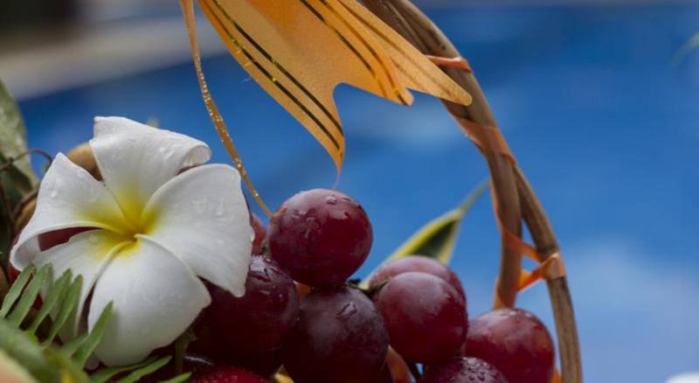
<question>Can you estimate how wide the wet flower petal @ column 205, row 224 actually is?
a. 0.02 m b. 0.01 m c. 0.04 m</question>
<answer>a</answer>
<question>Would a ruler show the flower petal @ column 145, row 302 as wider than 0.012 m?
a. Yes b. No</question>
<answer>a</answer>
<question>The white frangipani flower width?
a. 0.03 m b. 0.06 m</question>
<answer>b</answer>
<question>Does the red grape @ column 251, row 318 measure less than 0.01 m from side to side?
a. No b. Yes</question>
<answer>a</answer>
